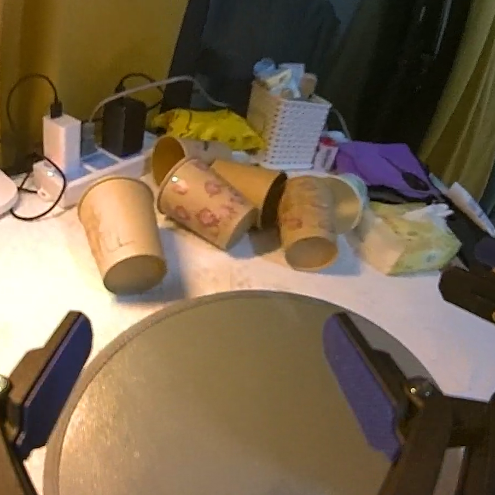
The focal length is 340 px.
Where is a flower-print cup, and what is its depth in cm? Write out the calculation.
Position in the image: (207, 204)
Edge pixels: (187, 230), (226, 180)
Span in pixels = sqrt((226 - 187)^2 + (230 - 180)^2) = 63 px
Physical span: about 6.2 cm
Distance = focal length * physical span / span in pixels = 340 * 6.2 / 63 = 33.5 cm
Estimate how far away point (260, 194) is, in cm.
34.0
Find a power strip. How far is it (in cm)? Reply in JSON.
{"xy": [92, 160], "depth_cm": 38.1}
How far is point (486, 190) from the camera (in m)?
0.859
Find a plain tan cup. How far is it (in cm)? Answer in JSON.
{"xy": [122, 234], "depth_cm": 24.8}
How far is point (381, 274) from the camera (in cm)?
35.0
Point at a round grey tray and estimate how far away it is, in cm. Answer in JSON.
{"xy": [234, 423], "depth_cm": 19.4}
